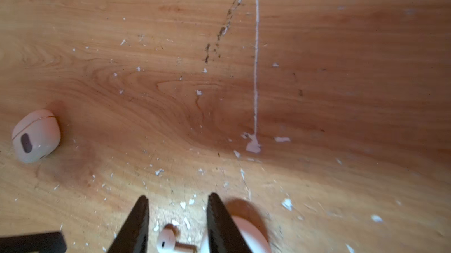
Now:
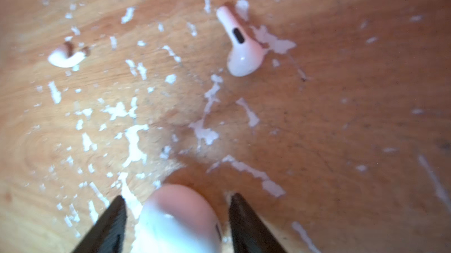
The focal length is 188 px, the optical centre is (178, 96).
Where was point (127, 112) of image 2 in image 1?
out of view
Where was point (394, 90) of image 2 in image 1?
out of view
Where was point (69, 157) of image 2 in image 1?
out of view
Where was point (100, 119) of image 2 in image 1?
out of view
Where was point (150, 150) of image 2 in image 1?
out of view
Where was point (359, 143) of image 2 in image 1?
out of view
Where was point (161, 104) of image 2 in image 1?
out of view
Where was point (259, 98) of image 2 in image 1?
out of view
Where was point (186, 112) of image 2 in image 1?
out of view
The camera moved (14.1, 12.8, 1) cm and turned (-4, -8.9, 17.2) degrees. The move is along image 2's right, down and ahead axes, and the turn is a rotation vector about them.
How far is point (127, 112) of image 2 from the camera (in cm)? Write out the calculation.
Same point in image 1: out of view, so can't triangulate
Depth by eye ≈ 13.2 cm
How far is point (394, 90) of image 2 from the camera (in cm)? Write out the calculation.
Same point in image 1: out of view, so can't triangulate
Depth by eye ≈ 7.0 cm
